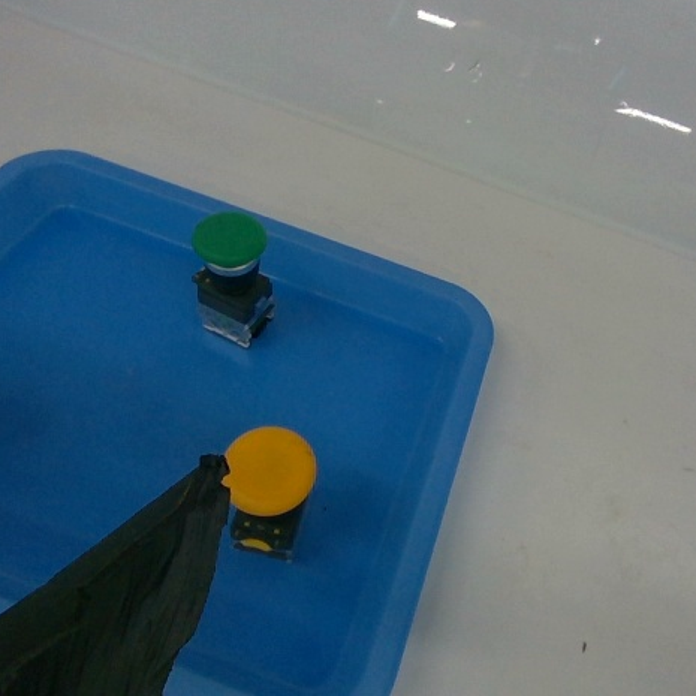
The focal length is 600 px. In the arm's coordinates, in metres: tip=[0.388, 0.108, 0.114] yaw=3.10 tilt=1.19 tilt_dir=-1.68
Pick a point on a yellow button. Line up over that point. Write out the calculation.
Yellow button: pixel (270, 469)
Spot straight below the gripper: (366, 680)
Error right in the picture ≈ -0.048 m
Error up in the picture ≈ 0.065 m
Picture right, in the arm's axes = (cos(yaw), sin(yaw)) = (cos(3.10), sin(3.10)) = (-0.999, 0.042)
Picture up, in the arm's axes = (-sin(yaw), cos(yaw)) = (-0.042, -0.999)
Move = error right × picture right + error up × picture up = -0.048 × (-0.999, 0.042) + 0.065 × (-0.042, -0.999) = (0.045, -0.067) m
New position = tip + move = (0.388, 0.108) + (0.045, -0.067) = (0.433, 0.041) m
Distance to move = √(0.045² + (-0.067)²) = 0.081 m
Already lined up (within 0.02 m)? 0.081 ≥ 0.02, so no
